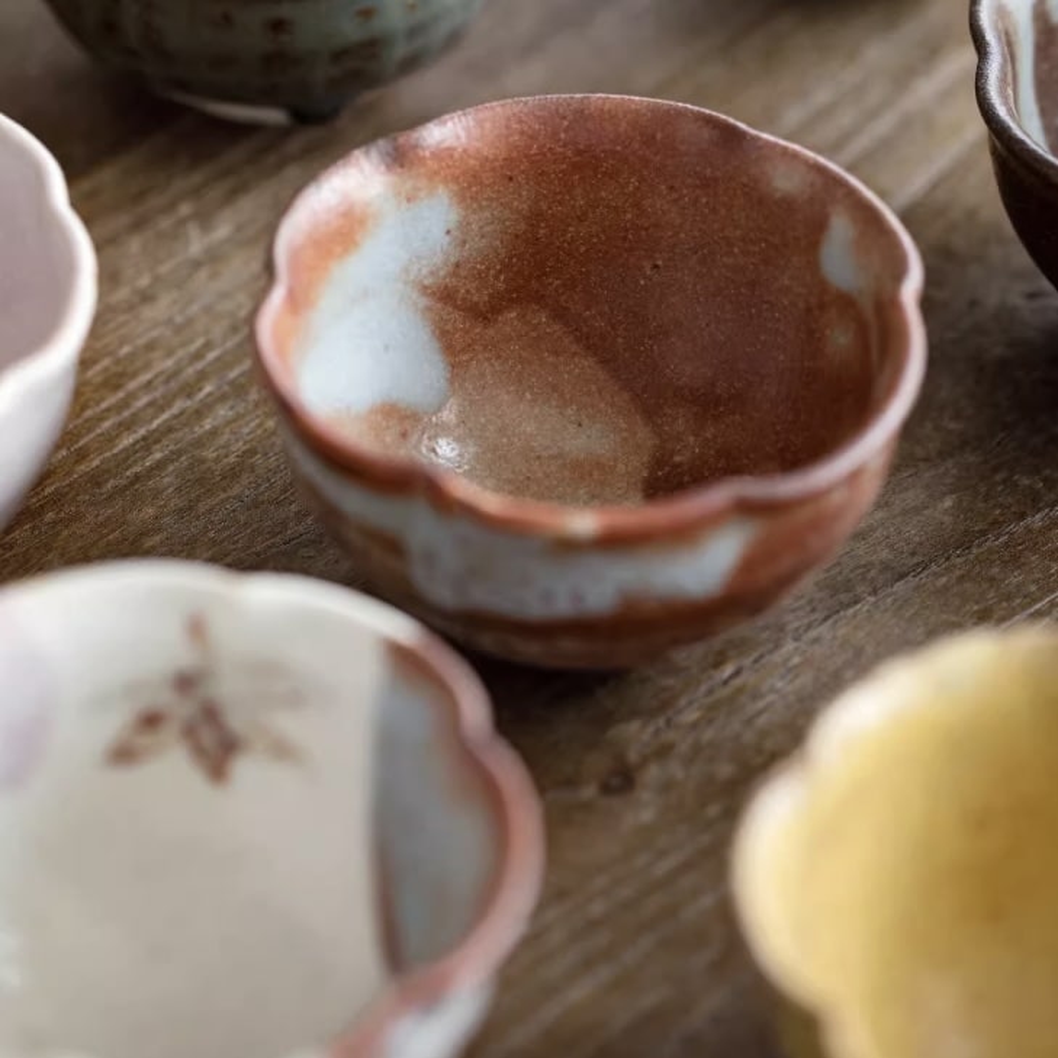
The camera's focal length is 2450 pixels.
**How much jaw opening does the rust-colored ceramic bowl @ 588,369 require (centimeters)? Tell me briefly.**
Width-wise, the rust-colored ceramic bowl @ 588,369 comes in at 9.3 cm.

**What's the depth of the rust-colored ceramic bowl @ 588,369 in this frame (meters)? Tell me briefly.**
The estimated depth of the rust-colored ceramic bowl @ 588,369 from the camera is 0.364 m.

